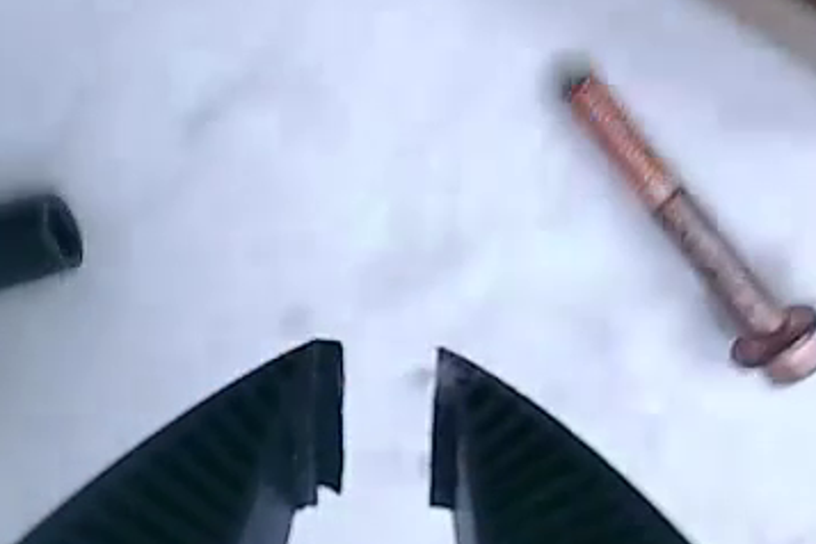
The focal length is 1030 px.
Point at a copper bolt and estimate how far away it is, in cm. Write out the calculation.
Position in the image: (684, 216)
Opposite edges: (572, 115), (811, 373)
Span in the image = √((811 − 572)² + (373 − 115)²) = 352 px
True span ≈ 7.1 cm
Distance = focal length × true span ÷ span in the image = 1030 × 7.1 ÷ 352 = 20.8 cm
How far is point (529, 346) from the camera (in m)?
0.216
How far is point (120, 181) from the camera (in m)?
0.210
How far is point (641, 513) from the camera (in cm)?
10.3
